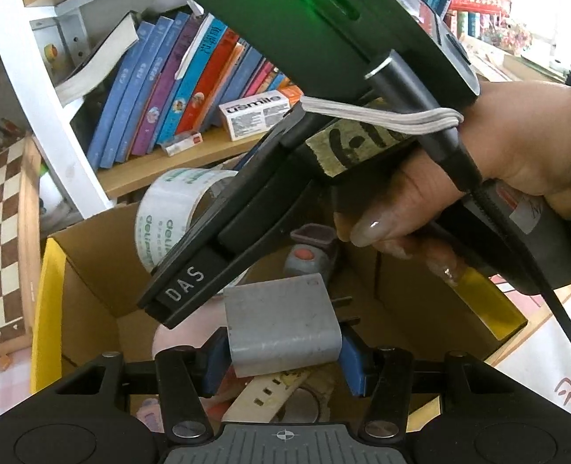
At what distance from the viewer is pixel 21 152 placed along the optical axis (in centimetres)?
32.1

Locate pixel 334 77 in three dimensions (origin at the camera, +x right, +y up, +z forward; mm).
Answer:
(11, 35, 68)

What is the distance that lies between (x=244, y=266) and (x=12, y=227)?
349 mm

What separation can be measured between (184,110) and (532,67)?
0.56 meters

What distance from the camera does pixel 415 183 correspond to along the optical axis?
9.4 centimetres

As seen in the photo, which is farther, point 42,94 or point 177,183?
point 42,94

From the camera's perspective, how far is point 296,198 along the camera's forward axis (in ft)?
0.30

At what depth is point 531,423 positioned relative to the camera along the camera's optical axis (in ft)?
0.16

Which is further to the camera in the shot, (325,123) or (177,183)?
(177,183)

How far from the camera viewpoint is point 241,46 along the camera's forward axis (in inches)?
15.50

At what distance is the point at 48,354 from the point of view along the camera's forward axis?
0.479 feet

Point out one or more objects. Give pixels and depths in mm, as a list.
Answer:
- grey plug adapter (281, 322): 126 mm
- power strip (265, 392): 141 mm
- tape roll (166, 214): 176 mm
- open cardboard box (87, 285): 249 mm
- red button (303, 253): 265 mm

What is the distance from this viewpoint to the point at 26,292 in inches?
10.32

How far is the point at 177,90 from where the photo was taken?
412 millimetres

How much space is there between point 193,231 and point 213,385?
51 millimetres

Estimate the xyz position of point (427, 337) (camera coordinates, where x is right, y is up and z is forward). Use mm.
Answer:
(98, -71, 203)

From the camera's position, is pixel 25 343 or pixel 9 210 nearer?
pixel 25 343
